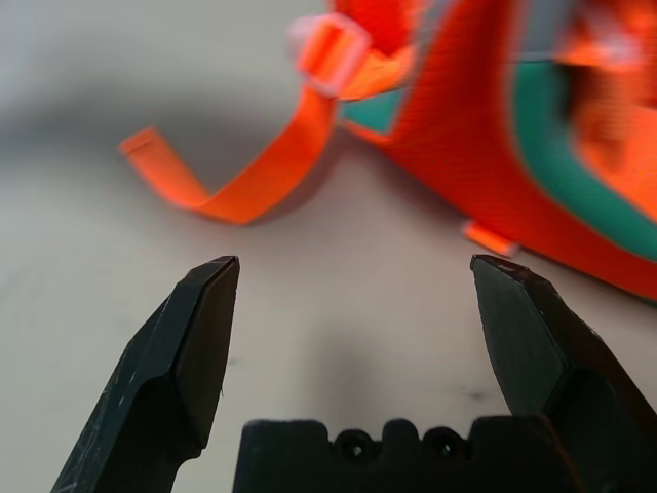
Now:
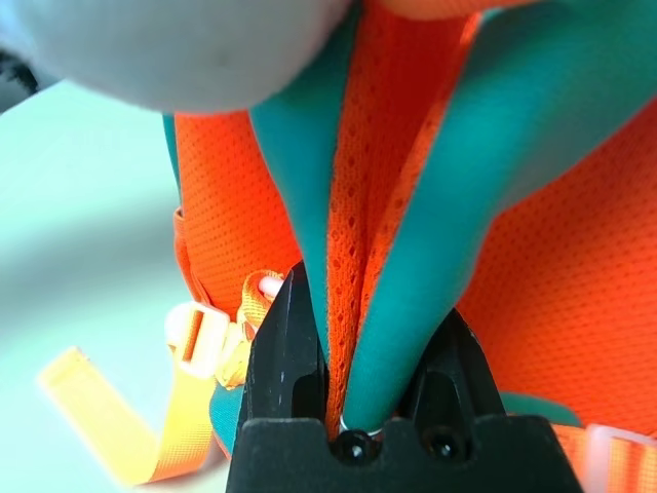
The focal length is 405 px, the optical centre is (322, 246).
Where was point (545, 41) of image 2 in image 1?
out of view
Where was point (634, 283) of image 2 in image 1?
out of view
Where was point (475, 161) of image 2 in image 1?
out of view
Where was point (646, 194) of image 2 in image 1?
out of view
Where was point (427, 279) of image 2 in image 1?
out of view
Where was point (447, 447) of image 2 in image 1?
on the gripper
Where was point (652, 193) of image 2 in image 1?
out of view
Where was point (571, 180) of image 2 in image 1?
out of view
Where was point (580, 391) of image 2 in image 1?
out of view
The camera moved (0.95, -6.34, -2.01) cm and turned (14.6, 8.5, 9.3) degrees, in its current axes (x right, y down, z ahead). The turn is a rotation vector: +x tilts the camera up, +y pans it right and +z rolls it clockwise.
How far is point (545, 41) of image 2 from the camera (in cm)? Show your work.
Same point in image 1: out of view, so can't triangulate
Depth by eye ≈ 5.6 cm
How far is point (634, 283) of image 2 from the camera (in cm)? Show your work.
Same point in image 1: out of view, so can't triangulate
Depth by eye ≈ 10.1 cm
